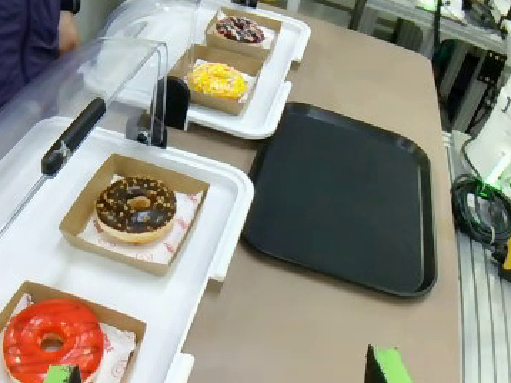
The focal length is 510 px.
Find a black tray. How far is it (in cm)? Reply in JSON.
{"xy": [343, 206], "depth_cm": 68.2}
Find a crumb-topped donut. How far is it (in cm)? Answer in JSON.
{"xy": [234, 27], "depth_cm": 90.8}
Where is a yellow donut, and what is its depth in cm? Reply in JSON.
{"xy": [219, 80], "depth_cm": 78.1}
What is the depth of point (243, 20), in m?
0.929
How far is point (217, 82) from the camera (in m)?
0.777
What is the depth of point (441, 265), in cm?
63.7
